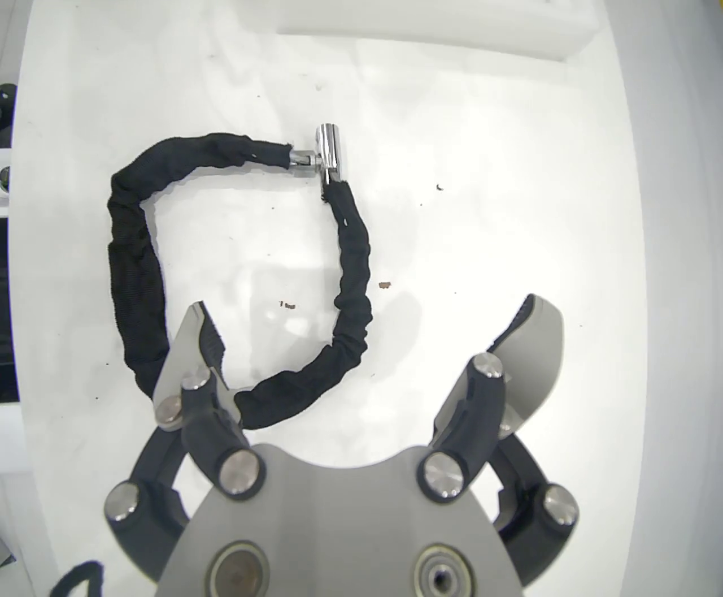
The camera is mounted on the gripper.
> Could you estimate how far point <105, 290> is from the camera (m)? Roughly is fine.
approximately 0.20 m
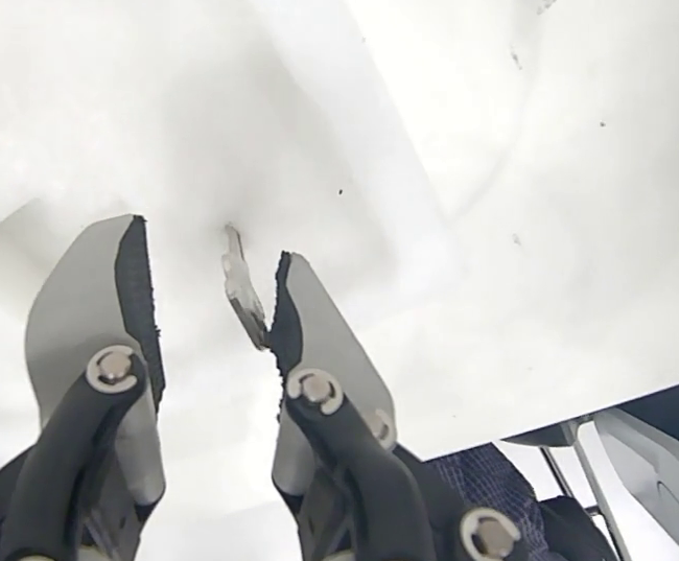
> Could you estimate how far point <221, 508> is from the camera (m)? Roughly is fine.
approximately 0.34 m
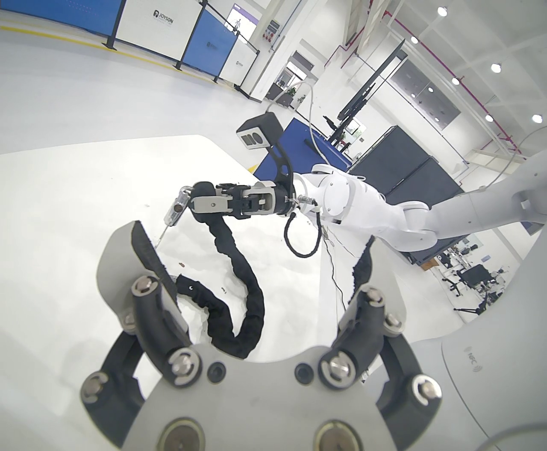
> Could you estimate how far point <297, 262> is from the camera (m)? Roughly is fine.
approximately 0.55 m
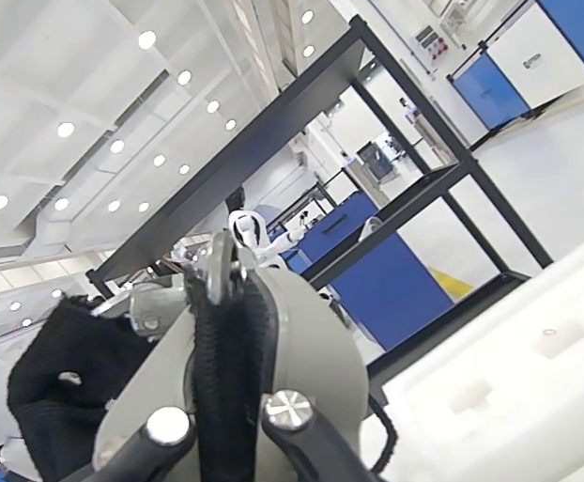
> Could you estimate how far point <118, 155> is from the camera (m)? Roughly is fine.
approximately 6.37 m
